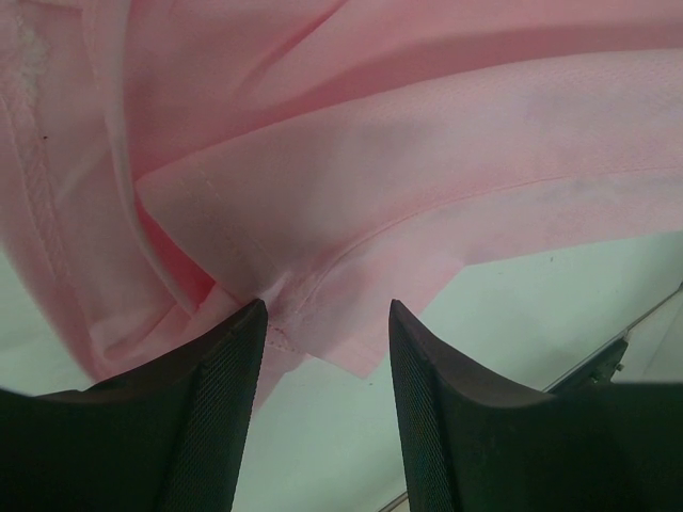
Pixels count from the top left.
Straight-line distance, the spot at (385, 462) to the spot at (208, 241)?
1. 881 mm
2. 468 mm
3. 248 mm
3. 248 mm
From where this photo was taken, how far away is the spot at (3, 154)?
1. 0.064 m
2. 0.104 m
2. 0.104 m
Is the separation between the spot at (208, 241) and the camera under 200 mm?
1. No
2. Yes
2. Yes
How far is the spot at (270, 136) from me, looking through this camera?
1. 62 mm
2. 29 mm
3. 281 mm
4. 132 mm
4. 132 mm
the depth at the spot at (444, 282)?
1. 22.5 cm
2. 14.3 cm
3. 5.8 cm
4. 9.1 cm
1. 22.5 cm
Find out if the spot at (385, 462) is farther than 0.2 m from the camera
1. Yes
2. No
1. Yes
